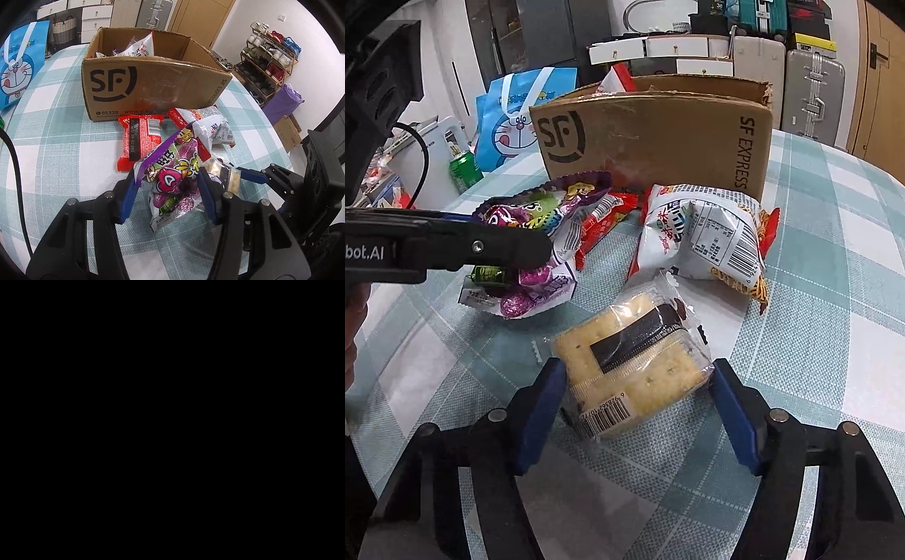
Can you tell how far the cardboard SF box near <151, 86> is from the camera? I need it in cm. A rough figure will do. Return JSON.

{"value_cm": 16}

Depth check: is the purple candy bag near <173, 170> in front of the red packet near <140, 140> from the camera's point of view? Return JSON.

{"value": true}

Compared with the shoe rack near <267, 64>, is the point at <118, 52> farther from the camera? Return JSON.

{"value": false}

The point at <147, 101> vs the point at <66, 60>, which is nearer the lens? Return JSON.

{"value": "point at <147, 101>"}

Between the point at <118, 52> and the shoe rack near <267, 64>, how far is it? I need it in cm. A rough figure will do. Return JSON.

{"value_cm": 182}

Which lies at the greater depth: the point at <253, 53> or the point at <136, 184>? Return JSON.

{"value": "point at <253, 53>"}

